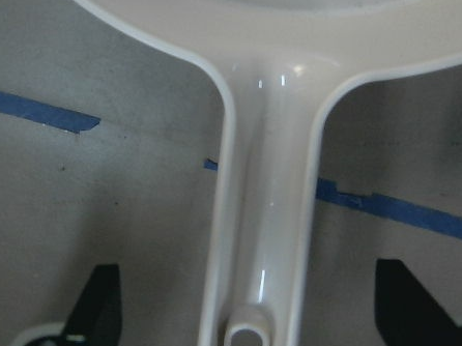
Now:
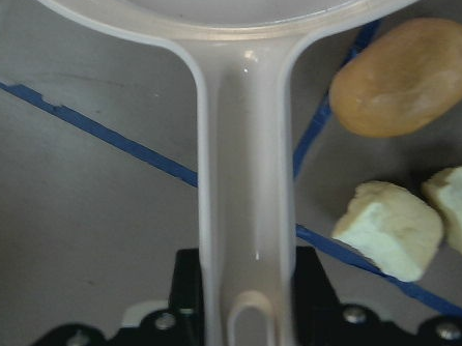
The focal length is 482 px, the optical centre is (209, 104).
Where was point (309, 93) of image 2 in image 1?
out of view
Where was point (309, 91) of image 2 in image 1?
out of view
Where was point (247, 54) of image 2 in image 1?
moved
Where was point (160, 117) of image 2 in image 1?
out of view
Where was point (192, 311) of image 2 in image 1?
on the gripper
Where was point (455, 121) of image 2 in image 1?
out of view
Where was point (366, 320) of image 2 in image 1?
on the gripper
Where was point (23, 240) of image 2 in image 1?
out of view
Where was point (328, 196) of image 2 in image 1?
out of view
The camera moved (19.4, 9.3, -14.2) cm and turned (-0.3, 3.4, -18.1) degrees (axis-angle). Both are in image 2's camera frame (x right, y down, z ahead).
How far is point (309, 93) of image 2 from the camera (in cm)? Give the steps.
Same point in image 1: out of view, so can't triangulate
Estimated depth: about 34.4 cm
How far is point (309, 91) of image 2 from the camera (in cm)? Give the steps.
Same point in image 1: out of view, so can't triangulate
Estimated depth: about 34.4 cm
